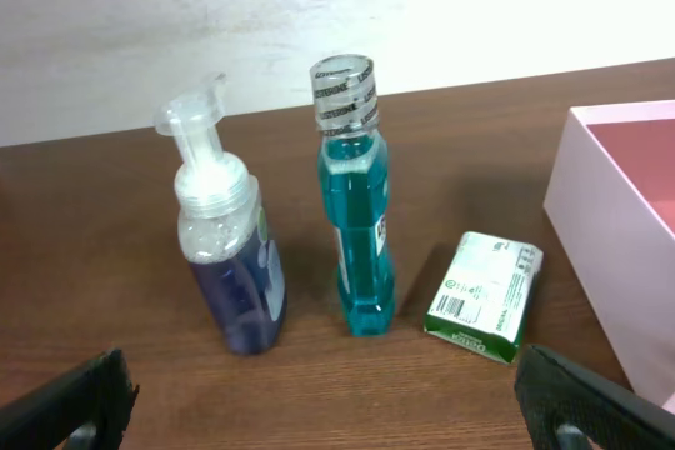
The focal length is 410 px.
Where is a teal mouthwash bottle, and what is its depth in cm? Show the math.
Position in the image: (354, 150)
Edges: (322, 198), (387, 193)
Size in pixels = √((387 - 322)² + (198 - 193)²) = 65 px
Real size ≈ 3.4 cm
Depth = focal length · real size / size in pixels = 410 · 3.4 / 65 = 21.4 cm
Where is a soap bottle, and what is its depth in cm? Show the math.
Position in the image: (229, 245)
Edges: (179, 231), (261, 207)
Size in pixels = √((261 - 179)² + (231 - 207)²) = 85 px
Real size ≈ 4.7 cm
Depth = focal length · real size / size in pixels = 410 · 4.7 / 85 = 22.7 cm
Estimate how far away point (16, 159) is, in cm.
58.8
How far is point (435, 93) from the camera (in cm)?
57.8
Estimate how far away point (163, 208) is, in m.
0.437
